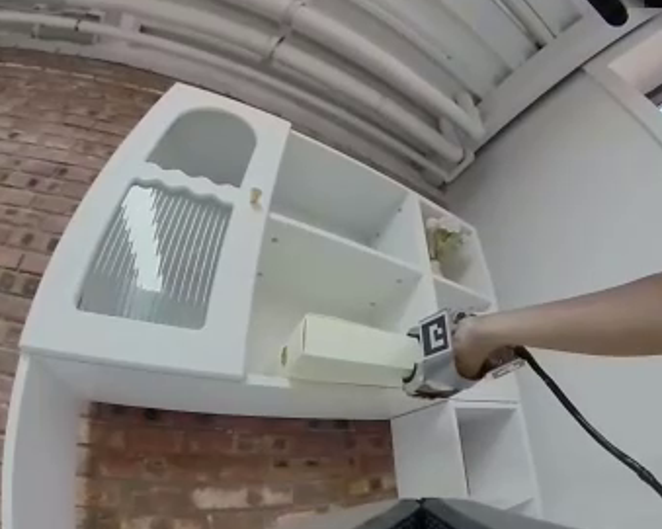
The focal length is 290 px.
<question>distance camera point (534, 336)
In meters, please. No need to be exact. Number only.</question>
<answer>0.27</answer>
<question>Taking depth into account, what's the distance between point (534, 336) and the brick wall at (233, 483), in meters? No need to be exact. Number only.</question>
<answer>0.67</answer>
<question>Depth to the brick wall at (233, 483), please. In meters, please. No need to be exact. Number only.</question>
<answer>0.55</answer>
<question>How much distance separates the camera from point (612, 145), in meters? No need to be exact. Number only.</question>
<answer>0.89</answer>
<question>distance camera point (422, 268)
In meters, please. No need to be exact. Number only.</question>
<answer>0.75</answer>
<question>What depth does the camera see point (512, 112) at, in meters? No need to be exact. Number only.</question>
<answer>1.41</answer>
<question>From point (422, 268), how far is point (612, 145), in meters? No need to be exact. Number only.</question>
<answer>1.07</answer>
<question>I want to know how far point (235, 305) is from the camera. In meters, please. No need to be exact. Number only.</question>
<answer>0.46</answer>
